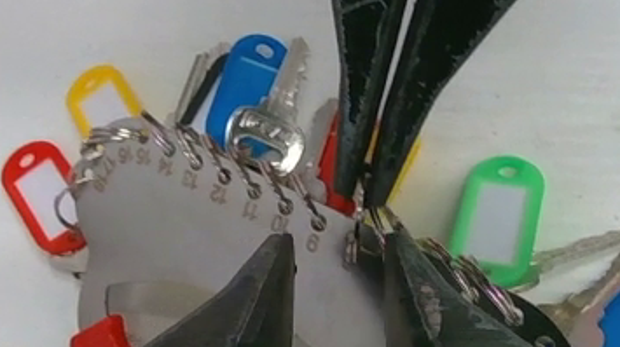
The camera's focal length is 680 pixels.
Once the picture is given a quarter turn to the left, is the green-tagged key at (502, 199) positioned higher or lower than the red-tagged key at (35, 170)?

higher

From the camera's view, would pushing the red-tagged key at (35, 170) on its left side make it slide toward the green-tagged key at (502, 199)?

yes

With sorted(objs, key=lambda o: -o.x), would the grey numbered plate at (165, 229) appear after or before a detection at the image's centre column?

after

